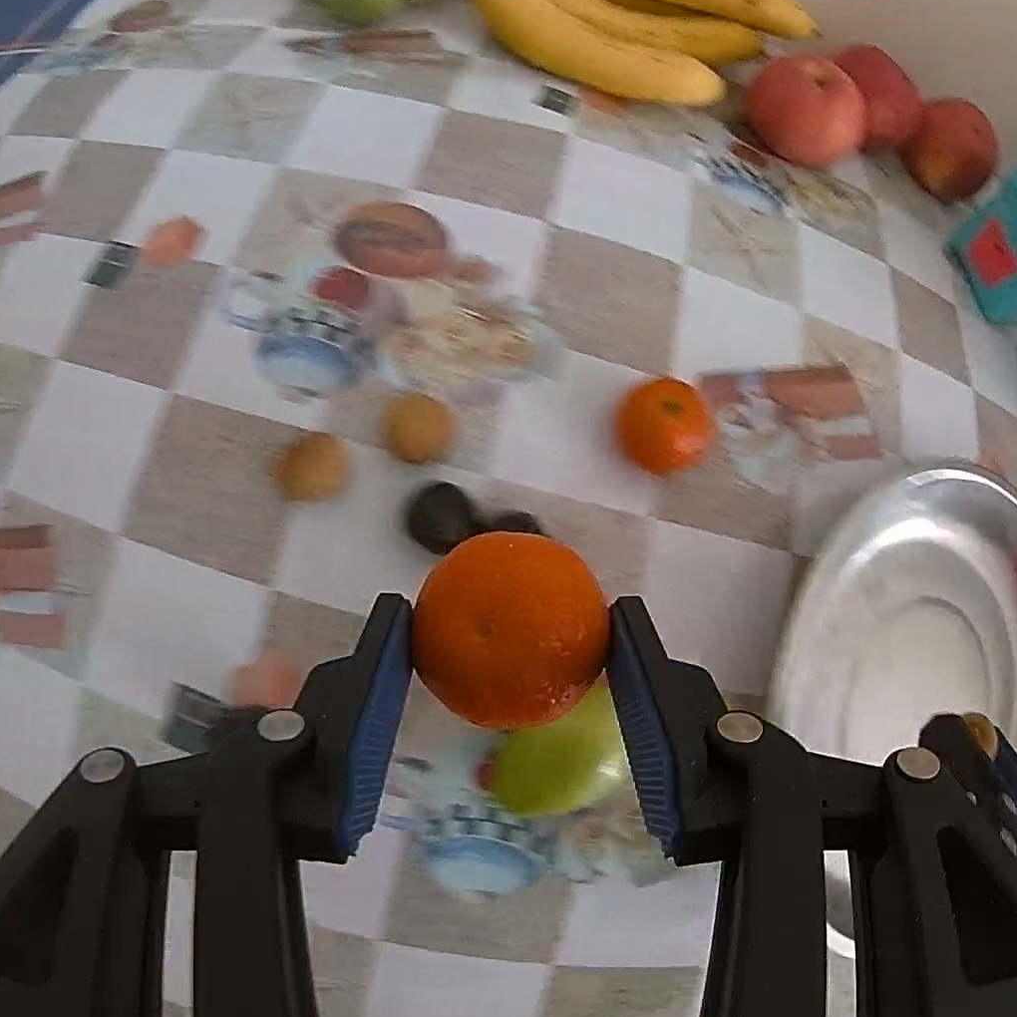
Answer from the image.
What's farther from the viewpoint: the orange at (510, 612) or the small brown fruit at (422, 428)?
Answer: small brown fruit
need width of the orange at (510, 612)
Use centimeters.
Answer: 4
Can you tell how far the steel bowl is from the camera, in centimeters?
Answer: 24
